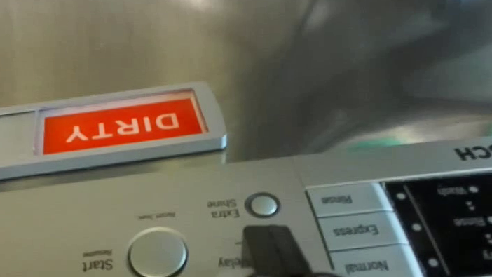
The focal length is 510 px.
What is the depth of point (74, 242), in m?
0.191
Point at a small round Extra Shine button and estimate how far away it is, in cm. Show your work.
Pixel: (262, 204)
Endpoints: (244, 205), (279, 205)
Size in the image = 279 − 244 = 35 px
True size ≈ 1.3 cm
Depth = focal length × true size ÷ size in the image = 510 × 1.3 ÷ 35 = 18.9 cm
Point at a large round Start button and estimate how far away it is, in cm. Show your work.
Pixel: (158, 254)
Endpoints: (127, 254), (188, 254)
Size in the image = 188 − 127 = 61 px
True size ≈ 2.2 cm
Depth = focal length × true size ÷ size in the image = 510 × 2.2 ÷ 61 = 18.4 cm
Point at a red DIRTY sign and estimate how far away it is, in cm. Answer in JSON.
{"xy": [126, 126], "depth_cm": 24.9}
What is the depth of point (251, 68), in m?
0.316
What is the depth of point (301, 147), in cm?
25.1
